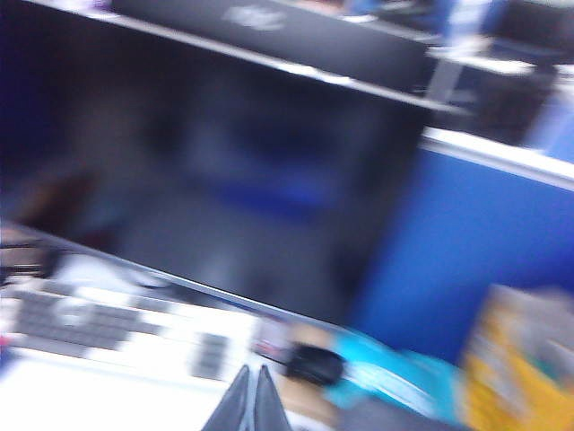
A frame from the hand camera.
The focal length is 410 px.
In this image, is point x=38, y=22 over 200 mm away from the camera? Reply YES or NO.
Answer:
YES
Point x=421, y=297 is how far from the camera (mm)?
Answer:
681
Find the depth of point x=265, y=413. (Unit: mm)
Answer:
78
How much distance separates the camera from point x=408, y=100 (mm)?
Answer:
433
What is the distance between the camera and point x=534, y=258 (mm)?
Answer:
593
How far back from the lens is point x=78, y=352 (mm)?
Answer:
670
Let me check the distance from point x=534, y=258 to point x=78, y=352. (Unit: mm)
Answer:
723
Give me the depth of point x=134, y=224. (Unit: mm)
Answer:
603
